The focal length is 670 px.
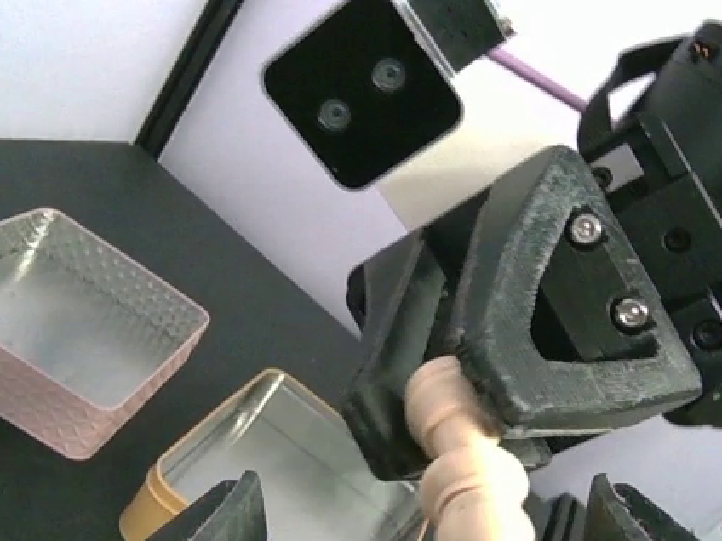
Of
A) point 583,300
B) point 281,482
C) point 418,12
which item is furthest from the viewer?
point 281,482

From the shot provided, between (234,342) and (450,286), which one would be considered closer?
(450,286)

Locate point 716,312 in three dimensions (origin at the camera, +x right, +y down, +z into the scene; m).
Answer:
(0.082, 0.010, 0.147)

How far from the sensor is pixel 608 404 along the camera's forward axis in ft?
0.380

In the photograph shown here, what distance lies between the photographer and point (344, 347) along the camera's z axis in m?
0.796

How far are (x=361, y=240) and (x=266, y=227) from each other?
5.51 inches

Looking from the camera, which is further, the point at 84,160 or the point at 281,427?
the point at 84,160

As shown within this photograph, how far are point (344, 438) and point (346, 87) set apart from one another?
0.448 m

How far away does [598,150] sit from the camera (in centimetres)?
17.2

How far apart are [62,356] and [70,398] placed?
100mm

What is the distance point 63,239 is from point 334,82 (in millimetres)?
496

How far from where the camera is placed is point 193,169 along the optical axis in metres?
0.957

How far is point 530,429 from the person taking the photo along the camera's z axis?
0.100 meters

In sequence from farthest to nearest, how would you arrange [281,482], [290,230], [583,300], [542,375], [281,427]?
[290,230], [281,427], [281,482], [583,300], [542,375]

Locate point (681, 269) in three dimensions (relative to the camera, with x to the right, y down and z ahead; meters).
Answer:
(0.079, 0.000, 0.159)

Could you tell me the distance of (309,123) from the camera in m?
0.183

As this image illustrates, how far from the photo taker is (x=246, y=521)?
8.6cm

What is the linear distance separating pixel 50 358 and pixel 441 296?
1.497ft

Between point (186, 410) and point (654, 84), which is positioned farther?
point (186, 410)

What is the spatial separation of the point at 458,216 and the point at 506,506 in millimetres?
99

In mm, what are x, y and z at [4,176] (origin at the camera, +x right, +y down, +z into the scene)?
(-351, -93, 695)

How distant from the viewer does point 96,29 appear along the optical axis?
774 mm

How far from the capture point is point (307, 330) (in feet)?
2.551
